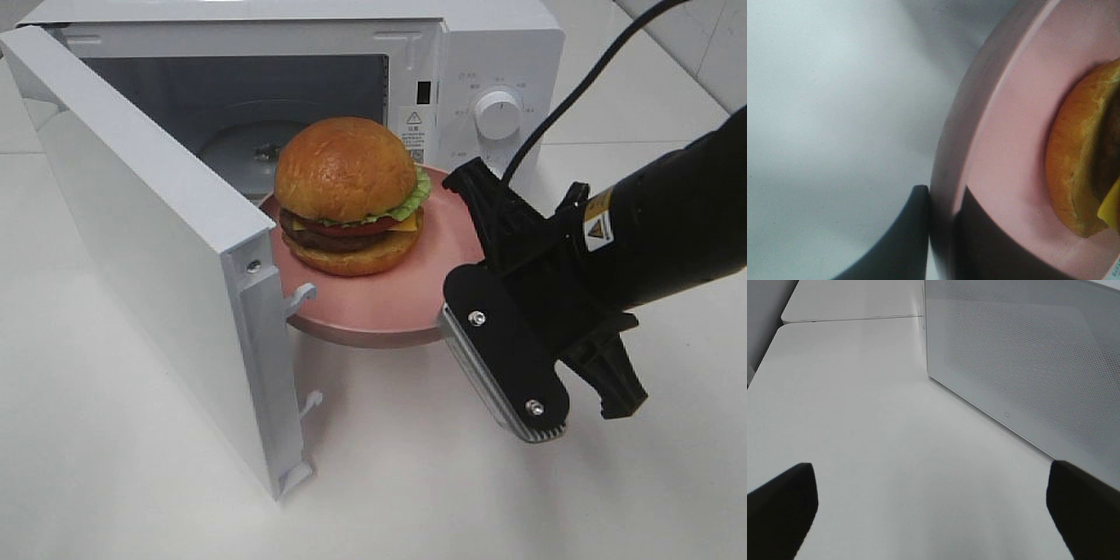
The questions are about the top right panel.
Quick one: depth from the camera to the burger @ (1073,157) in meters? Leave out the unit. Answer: 0.138
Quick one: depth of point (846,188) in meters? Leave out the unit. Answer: 0.237
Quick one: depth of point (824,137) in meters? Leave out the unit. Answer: 0.212
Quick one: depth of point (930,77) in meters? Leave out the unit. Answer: 0.251
